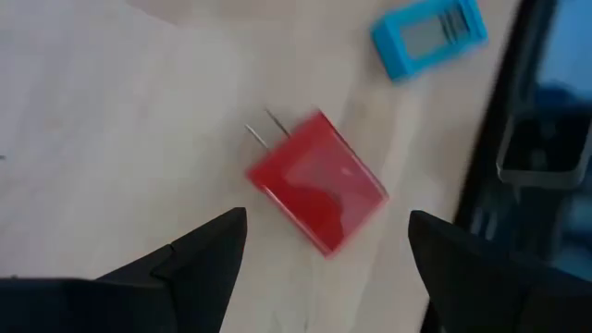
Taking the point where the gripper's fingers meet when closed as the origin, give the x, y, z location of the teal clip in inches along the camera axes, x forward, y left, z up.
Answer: (2.4, -2.6, 3.8)
